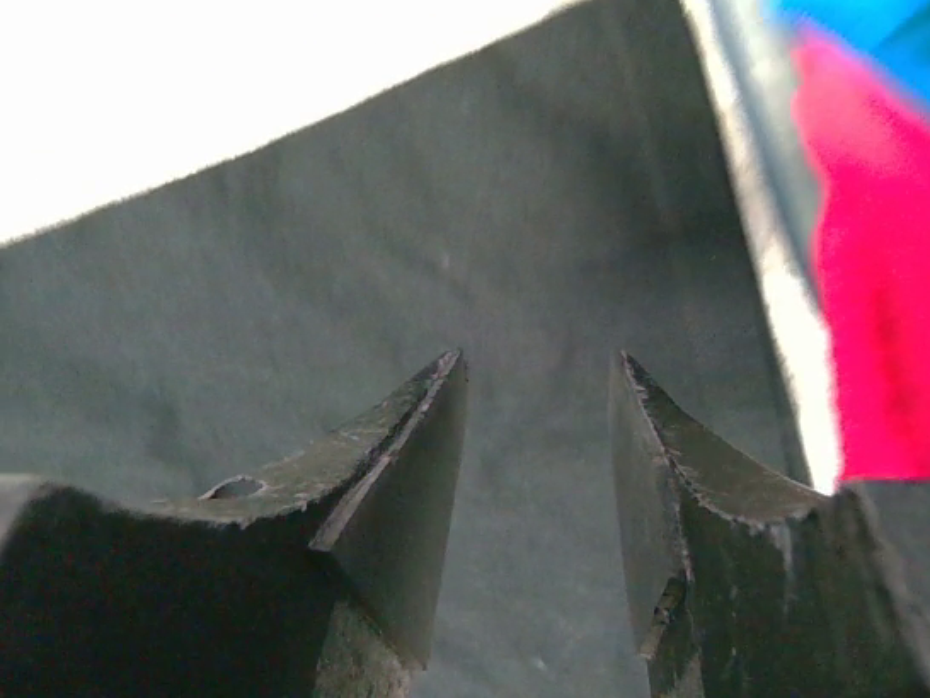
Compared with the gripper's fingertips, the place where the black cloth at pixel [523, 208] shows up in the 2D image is higher.
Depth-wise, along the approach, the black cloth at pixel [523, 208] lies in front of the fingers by 0.056 metres.
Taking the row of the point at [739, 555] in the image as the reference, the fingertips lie above it.
